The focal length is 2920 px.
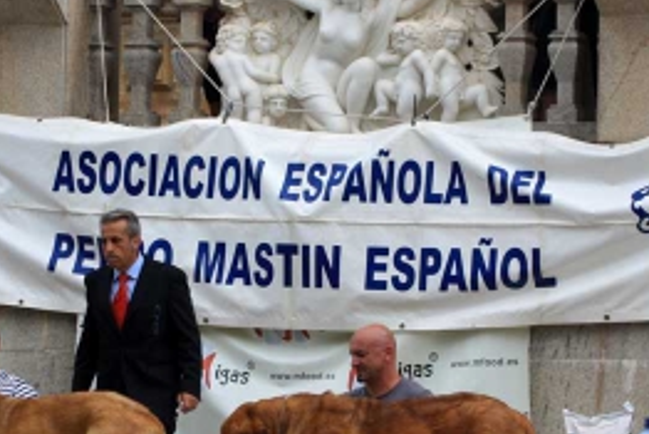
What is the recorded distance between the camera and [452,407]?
13326 mm

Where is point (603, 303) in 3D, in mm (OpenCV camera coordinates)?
(1403, 437, 14714)

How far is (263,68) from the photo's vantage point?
15.9 m

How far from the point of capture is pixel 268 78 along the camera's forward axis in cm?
1586

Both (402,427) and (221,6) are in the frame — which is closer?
(402,427)

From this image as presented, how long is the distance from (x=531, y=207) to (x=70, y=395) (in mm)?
2712

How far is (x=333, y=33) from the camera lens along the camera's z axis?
15.6m

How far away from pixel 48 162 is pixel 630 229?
3251mm

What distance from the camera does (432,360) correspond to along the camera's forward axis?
595 inches

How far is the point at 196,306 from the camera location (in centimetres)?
1543

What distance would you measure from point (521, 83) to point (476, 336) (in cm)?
135

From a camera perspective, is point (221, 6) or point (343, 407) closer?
point (343, 407)

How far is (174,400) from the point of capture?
1448cm

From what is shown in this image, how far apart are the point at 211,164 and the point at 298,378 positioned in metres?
1.22

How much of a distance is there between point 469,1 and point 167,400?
2744 millimetres

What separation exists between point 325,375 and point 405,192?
3.47ft

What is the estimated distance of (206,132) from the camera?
15518 mm

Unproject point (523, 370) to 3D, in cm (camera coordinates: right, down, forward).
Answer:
(102, 78, 1491)

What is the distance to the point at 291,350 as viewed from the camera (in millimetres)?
15419

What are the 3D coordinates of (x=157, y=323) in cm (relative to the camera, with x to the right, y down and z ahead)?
(-82, 52, 1436)
